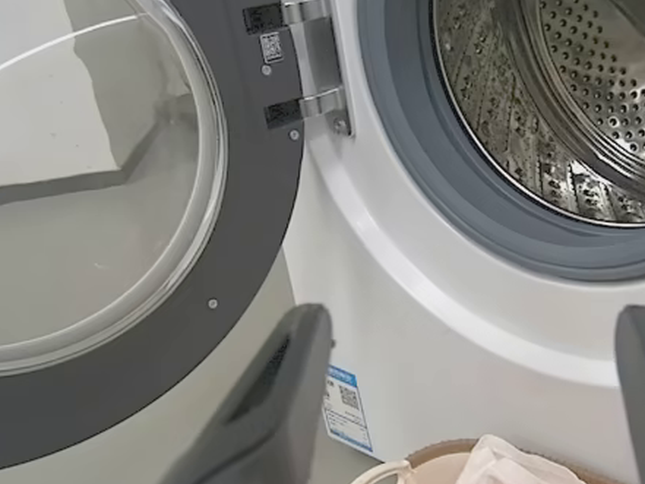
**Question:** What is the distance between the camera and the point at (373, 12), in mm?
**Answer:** 555 millimeters

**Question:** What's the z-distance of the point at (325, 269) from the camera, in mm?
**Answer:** 706 millimeters

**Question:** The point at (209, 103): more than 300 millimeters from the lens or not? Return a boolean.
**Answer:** true

